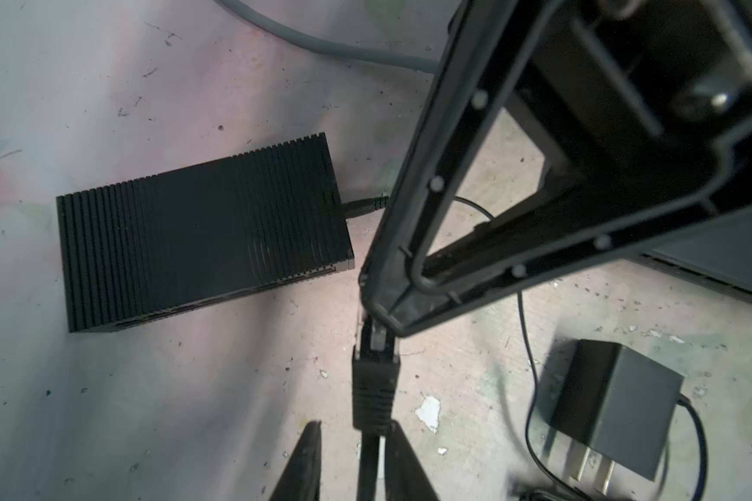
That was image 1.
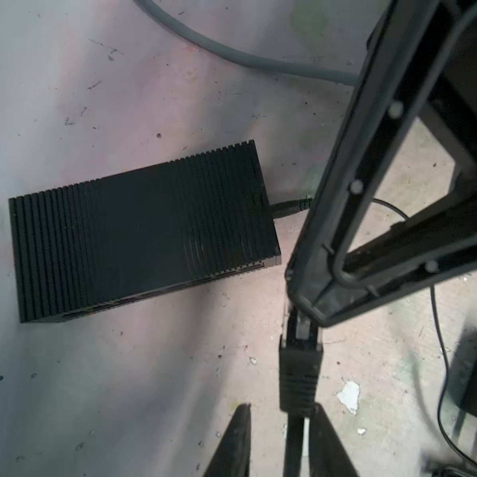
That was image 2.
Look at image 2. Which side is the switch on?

Left

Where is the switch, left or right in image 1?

Left

